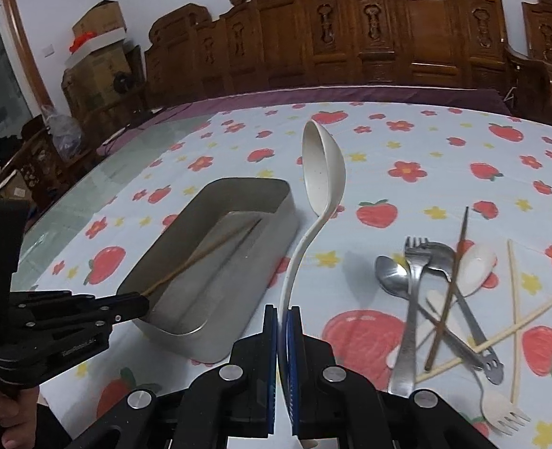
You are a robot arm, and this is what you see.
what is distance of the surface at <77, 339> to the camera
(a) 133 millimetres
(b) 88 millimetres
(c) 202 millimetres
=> a
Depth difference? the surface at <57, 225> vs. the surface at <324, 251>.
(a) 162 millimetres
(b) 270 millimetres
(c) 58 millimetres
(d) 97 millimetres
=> b
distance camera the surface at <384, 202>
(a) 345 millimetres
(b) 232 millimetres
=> a
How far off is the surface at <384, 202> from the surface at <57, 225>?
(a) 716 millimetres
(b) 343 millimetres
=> a
